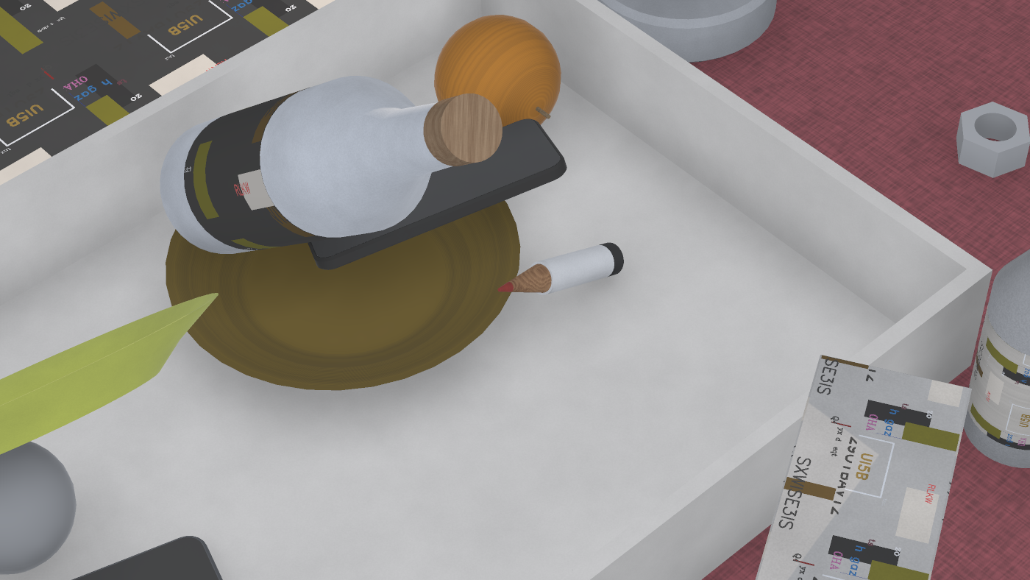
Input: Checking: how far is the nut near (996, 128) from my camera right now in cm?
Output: 118.1
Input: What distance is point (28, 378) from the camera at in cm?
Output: 101.0
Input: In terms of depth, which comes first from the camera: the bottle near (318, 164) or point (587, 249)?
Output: bottle near (318, 164)
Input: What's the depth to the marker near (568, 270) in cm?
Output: 107.2
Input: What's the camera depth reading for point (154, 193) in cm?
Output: 114.3
